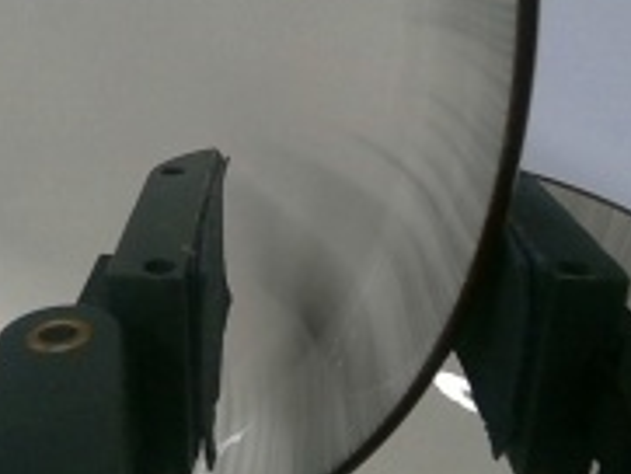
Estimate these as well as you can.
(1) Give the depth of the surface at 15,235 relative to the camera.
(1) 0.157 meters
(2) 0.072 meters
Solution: (1)
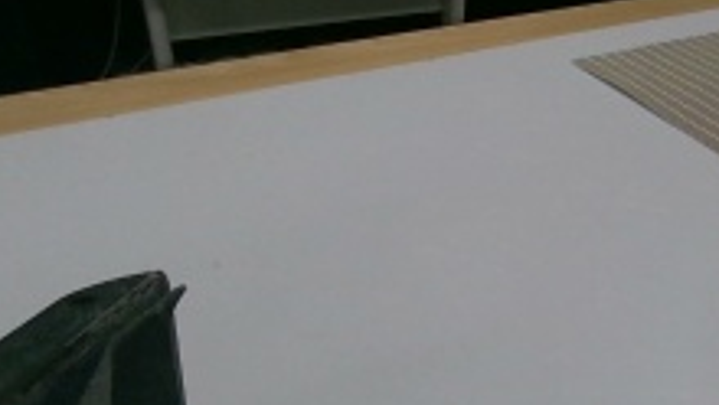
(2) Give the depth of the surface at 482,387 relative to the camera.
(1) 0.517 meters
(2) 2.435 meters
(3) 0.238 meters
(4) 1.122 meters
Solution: (3)
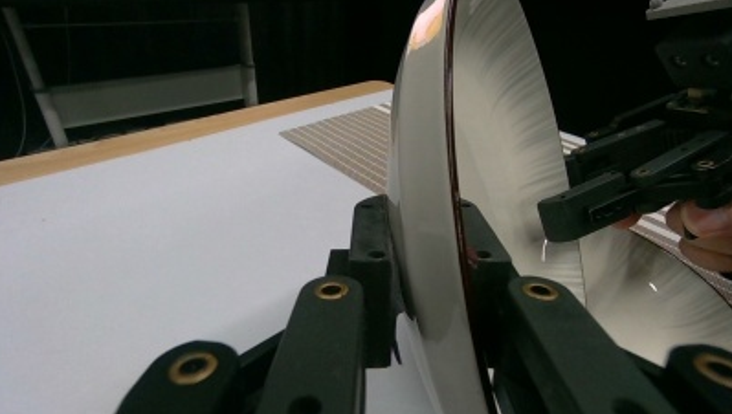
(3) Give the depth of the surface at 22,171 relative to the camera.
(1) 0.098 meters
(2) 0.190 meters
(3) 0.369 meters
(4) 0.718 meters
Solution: (3)
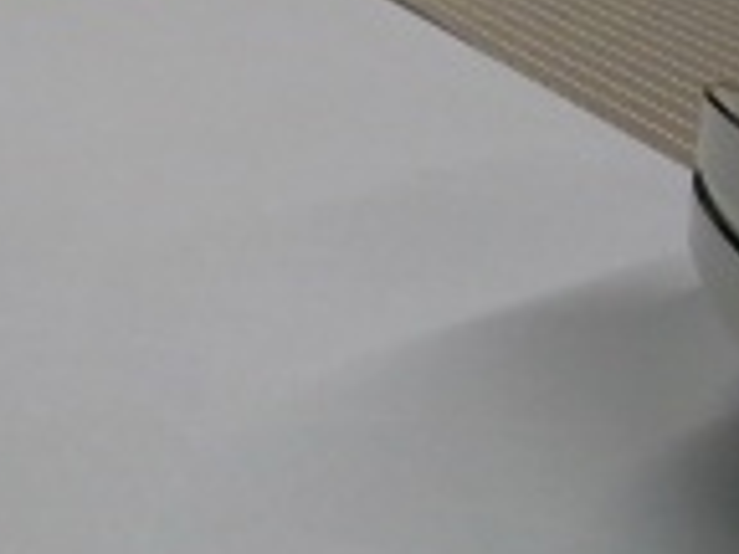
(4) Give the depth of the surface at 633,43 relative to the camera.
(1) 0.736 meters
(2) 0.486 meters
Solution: (2)
